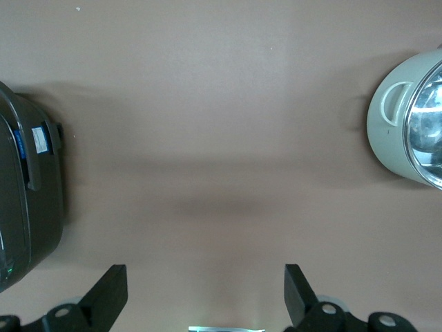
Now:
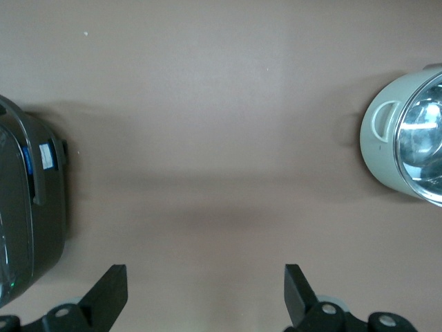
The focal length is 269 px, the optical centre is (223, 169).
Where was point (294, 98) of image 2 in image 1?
[299, 79]
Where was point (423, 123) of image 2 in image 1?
[433, 106]
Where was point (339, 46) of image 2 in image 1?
[348, 23]
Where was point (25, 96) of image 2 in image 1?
[16, 76]
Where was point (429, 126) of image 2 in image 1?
[440, 110]
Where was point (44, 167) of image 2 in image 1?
[38, 151]
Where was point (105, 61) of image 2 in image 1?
[99, 39]
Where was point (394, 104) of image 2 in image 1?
[405, 86]
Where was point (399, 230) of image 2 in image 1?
[404, 217]
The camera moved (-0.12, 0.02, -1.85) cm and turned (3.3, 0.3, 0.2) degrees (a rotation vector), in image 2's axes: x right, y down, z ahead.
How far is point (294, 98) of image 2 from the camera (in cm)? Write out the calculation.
Same point in image 1: (299, 79)
Lens distortion: small
Without the rotation = (299, 79) rotated by (-3.3, -0.3, -0.2) degrees = (296, 96)
Disparity in x = 296 - 294 = 2 px, too small to triangulate
Depth ≈ 56.0 cm
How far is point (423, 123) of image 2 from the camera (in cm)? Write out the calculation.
Same point in image 1: (433, 106)
Lens distortion: small
Without the rotation = (433, 106) rotated by (-3.3, -0.3, -0.2) degrees = (428, 122)
Disparity in x = 428 - 423 = 5 px, too small to triangulate
Depth ≈ 51.7 cm
